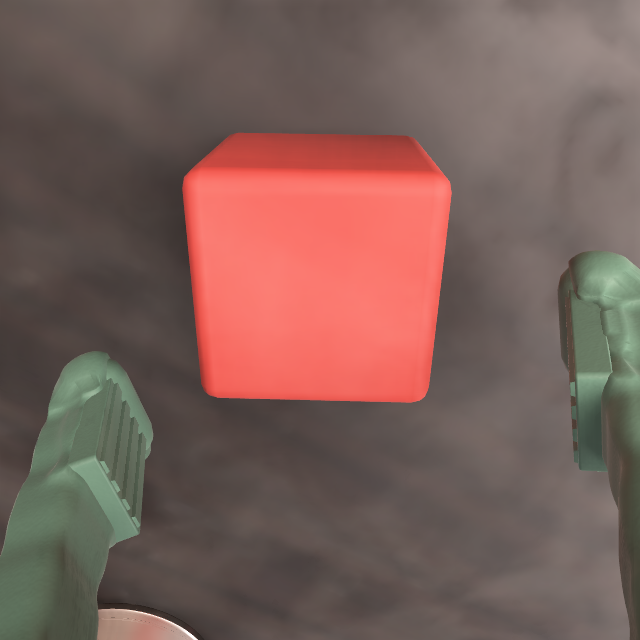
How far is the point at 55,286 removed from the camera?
16.5 cm

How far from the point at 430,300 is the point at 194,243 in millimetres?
47

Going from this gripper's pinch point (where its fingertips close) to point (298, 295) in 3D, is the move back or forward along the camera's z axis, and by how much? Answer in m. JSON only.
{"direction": "back", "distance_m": 0.026}

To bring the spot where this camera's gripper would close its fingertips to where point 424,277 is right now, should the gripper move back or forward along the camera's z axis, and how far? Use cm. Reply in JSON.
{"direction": "back", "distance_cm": 2.8}

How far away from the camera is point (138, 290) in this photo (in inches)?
6.48

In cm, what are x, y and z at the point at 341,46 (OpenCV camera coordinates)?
(0.5, -6.6, 13.5)

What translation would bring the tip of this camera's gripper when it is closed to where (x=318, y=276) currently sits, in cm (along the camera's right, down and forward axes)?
(-0.4, -1.7, -2.8)

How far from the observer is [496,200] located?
0.493ft

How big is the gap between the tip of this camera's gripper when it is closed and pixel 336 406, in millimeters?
50

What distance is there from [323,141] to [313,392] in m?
0.058

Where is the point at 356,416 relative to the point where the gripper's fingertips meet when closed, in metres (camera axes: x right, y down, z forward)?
(0.008, 0.023, 0.047)

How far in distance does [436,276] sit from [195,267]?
0.046 m

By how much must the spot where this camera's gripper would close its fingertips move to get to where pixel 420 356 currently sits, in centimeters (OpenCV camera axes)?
(1.6, -0.1, -2.1)

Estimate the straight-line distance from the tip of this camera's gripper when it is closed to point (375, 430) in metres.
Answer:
0.059

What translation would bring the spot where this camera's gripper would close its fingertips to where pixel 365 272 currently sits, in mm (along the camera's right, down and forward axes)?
(5, -17, -29)

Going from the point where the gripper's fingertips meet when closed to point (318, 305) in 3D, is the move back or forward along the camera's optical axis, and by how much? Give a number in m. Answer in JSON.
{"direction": "back", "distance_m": 0.025}

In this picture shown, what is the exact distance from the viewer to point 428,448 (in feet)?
0.616

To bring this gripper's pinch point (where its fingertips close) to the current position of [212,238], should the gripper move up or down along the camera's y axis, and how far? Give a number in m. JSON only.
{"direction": "up", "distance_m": 0.024}

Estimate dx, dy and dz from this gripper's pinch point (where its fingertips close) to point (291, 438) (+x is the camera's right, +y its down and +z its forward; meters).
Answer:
(-0.014, 0.031, 0.052)

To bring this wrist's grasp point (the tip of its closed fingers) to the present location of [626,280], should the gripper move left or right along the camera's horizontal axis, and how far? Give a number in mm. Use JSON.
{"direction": "right", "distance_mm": 55}
